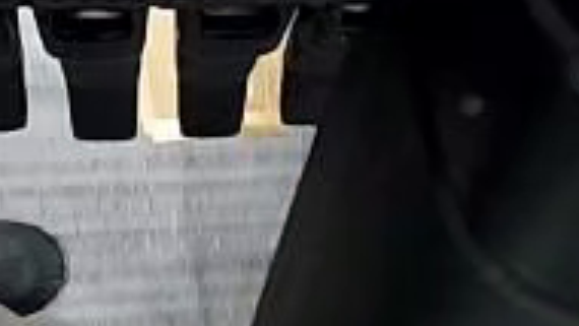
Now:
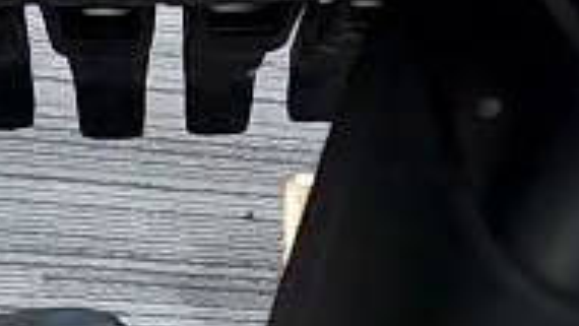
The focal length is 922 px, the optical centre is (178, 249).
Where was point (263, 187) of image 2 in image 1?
out of view
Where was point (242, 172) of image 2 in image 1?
out of view
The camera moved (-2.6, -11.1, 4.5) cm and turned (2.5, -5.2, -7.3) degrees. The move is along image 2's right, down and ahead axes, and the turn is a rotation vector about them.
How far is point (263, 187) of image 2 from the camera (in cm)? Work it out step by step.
Same point in image 1: out of view, so can't triangulate
Estimated depth ≈ 60.8 cm
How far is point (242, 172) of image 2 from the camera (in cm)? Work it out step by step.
Same point in image 1: out of view, so can't triangulate
Estimated depth ≈ 60.8 cm
